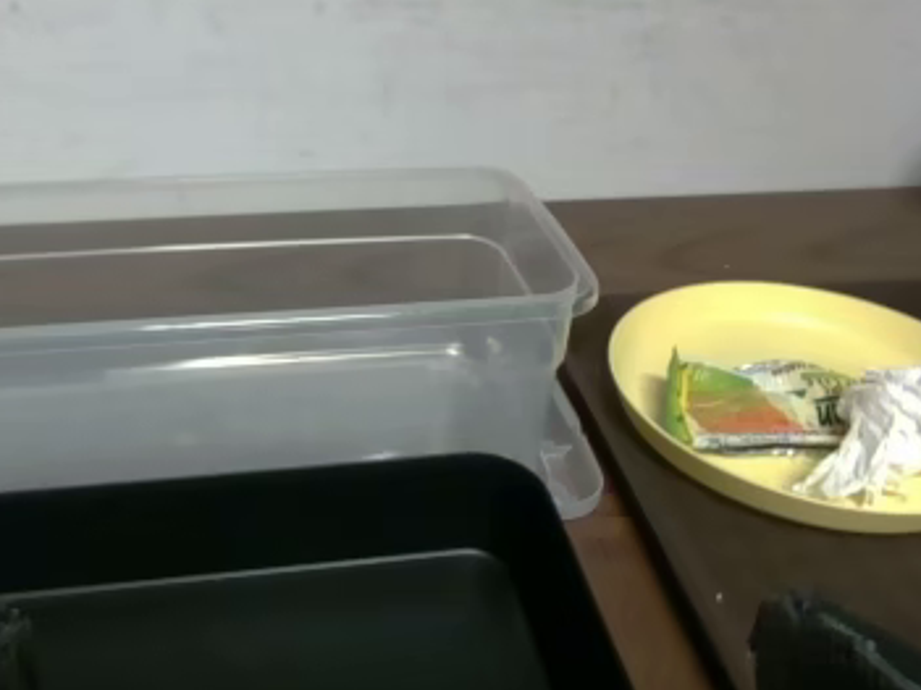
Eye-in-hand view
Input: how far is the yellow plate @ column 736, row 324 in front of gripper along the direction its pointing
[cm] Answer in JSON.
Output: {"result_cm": 35.3}
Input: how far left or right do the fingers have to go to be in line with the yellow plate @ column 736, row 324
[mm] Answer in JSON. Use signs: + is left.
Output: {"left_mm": -190}
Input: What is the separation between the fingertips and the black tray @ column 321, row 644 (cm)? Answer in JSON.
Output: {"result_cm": 21.1}
